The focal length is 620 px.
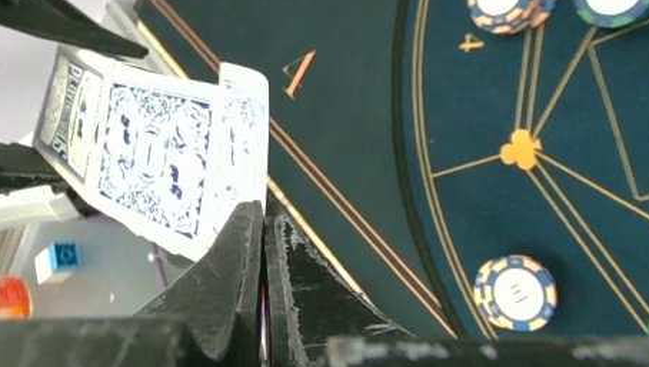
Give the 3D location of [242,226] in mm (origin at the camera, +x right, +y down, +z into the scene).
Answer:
(-16, 8, 123)

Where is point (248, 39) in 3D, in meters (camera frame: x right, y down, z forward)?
(-0.071, -0.132, 0.559)

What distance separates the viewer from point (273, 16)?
53.7 cm

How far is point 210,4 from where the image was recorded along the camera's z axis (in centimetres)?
60.0

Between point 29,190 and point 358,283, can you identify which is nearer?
point 29,190

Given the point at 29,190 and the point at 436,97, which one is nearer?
the point at 29,190

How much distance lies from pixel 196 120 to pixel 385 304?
266mm

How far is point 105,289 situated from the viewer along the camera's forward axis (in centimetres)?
71.3

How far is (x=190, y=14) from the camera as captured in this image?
0.623 metres

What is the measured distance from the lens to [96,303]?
0.727 metres

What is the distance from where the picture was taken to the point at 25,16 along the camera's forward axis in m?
0.264

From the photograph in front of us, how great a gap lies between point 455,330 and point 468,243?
0.056m

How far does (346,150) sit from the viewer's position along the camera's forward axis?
47.5cm

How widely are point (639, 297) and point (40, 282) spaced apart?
684 mm

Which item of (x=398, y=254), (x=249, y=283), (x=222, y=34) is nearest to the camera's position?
(x=249, y=283)

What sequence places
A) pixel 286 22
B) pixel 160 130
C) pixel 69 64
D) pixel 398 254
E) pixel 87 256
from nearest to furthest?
pixel 160 130 → pixel 69 64 → pixel 398 254 → pixel 286 22 → pixel 87 256

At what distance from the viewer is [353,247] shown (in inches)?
18.53

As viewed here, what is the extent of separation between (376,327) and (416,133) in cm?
35.9

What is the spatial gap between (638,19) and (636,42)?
0.016 m

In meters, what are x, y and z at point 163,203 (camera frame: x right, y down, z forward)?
(-0.062, 0.008, 0.235)

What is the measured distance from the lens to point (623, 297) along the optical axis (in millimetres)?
342

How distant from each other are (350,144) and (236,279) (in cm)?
38.1

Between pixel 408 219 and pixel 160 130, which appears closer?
pixel 160 130
